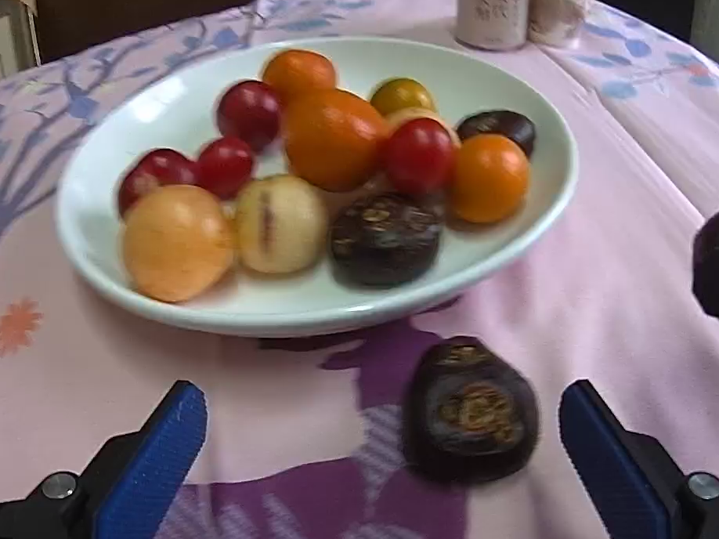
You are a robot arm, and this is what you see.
the white plate seen at (173, 111) ↔ the small red tomato seen at (417, 157) distance: 7.2 inches
the white plate seen at (173, 111) vs the small red tomato seen at (417, 157) closest: The small red tomato
the small red tomato seen at (417, 157)_width: 1.2 inches
